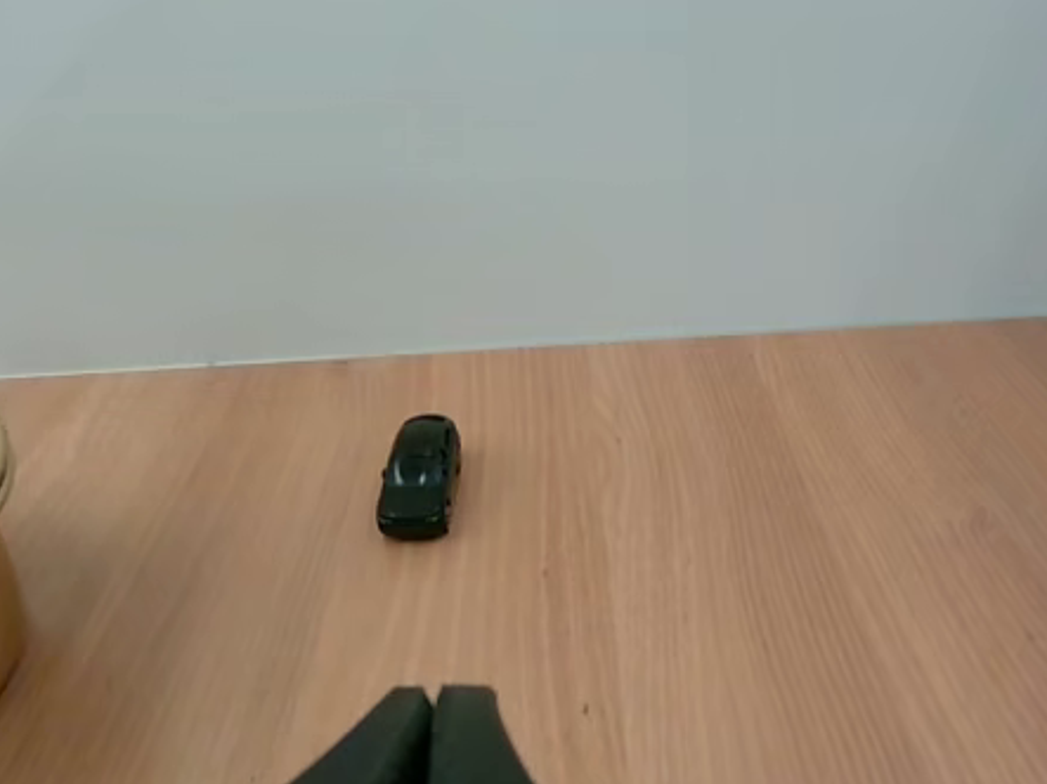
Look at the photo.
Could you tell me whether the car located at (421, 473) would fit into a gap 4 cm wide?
Yes

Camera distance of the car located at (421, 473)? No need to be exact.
36 cm.

